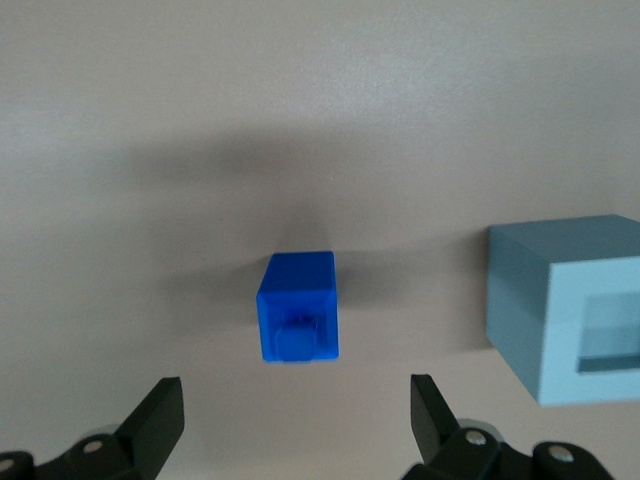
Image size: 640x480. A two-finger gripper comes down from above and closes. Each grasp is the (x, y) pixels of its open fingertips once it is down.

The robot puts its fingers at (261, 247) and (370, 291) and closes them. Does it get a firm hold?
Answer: No

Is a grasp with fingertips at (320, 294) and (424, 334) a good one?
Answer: No

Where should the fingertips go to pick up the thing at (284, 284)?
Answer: [[244, 314], [355, 311]]

